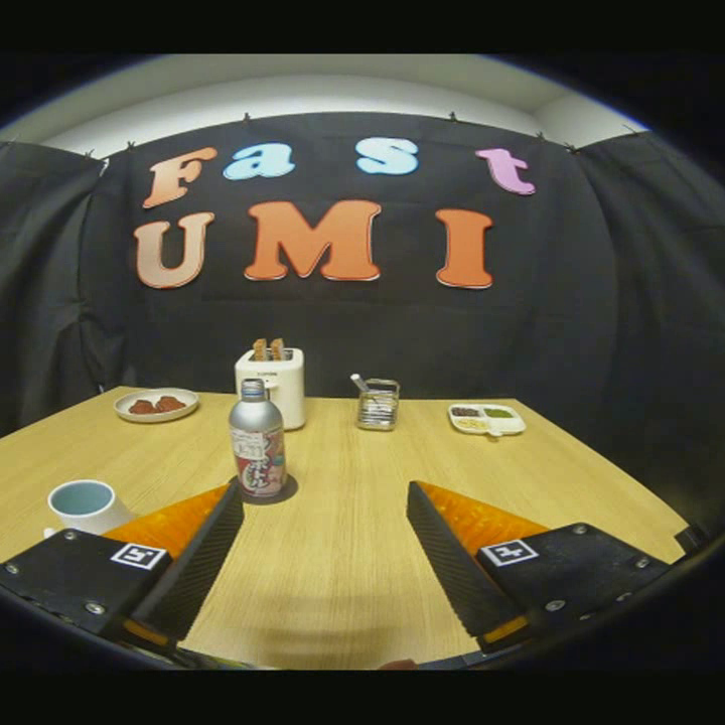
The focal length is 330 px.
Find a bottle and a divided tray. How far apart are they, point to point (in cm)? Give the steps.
Bottle: pixel (258, 443), depth ≈ 35.9 cm
Divided tray: pixel (485, 419), depth ≈ 60.7 cm
Difference across the image ≈ 42.4 cm
Depth difference = 60.7 - 35.9 = 24.8 cm
Total distance = √(difference across the image² + depth difference²) = √(42.4² + 24.8²) = 49.1 cm
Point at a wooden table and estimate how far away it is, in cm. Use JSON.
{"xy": [325, 563], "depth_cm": 26.5}
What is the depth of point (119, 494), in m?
0.364
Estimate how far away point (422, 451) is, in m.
0.520
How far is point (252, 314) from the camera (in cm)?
87.8
